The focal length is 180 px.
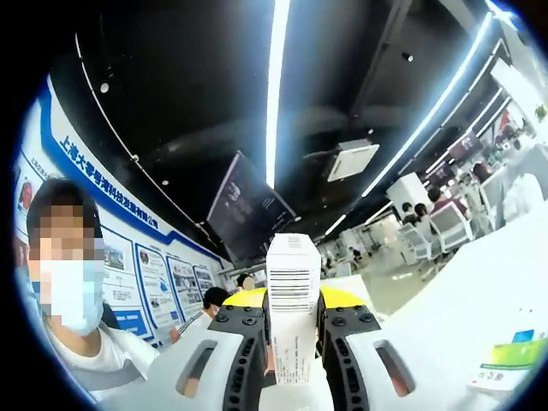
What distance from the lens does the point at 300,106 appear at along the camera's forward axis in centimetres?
213.3

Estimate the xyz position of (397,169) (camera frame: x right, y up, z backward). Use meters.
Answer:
(3.064, 1.125, -4.564)

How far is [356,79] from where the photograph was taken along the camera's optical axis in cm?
190.1

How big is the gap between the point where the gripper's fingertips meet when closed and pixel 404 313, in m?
0.582

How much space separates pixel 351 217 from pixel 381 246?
54.84 inches

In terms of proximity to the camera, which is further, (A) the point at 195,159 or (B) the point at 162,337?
(A) the point at 195,159

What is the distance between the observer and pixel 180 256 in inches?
111.13

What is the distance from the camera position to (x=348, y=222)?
19.349 ft

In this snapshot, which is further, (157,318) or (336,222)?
(336,222)

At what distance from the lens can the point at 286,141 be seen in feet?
8.618

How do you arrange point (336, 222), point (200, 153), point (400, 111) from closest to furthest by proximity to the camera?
1. point (200, 153)
2. point (400, 111)
3. point (336, 222)

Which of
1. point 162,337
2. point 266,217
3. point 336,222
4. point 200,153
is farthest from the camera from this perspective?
point 336,222

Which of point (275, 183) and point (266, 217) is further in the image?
point (275, 183)

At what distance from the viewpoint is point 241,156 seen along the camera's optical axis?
2.305 ft

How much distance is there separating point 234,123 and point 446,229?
301.8 cm

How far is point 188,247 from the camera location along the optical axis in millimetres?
3326

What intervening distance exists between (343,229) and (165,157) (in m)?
5.489

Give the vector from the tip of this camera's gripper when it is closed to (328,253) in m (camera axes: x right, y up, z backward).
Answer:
(1.230, -1.454, -5.876)

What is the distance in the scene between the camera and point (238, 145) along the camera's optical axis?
2.389 meters

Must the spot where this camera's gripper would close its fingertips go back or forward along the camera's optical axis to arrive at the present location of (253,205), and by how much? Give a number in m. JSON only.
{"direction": "forward", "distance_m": 0.656}

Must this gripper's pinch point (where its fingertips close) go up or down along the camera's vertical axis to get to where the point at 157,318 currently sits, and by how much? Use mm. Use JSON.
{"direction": "down", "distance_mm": 1247}

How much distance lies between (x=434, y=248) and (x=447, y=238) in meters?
0.393

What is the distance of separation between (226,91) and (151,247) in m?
2.314

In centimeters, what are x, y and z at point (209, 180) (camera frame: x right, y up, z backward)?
(-136.3, 47.1, -276.2)

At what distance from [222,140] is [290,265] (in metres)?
2.518

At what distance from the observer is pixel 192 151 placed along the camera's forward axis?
7.092 ft

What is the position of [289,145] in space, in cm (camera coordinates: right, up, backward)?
(-3.3, 98.9, -271.1)
